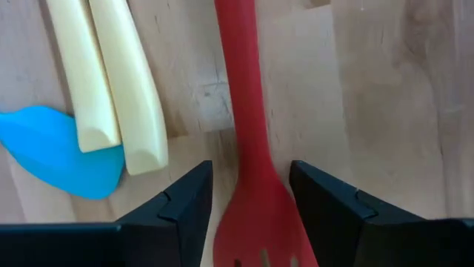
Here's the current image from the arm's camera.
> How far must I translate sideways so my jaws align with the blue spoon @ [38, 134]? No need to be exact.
left by 0.09 metres
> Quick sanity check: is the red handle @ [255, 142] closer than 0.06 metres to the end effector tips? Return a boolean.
true
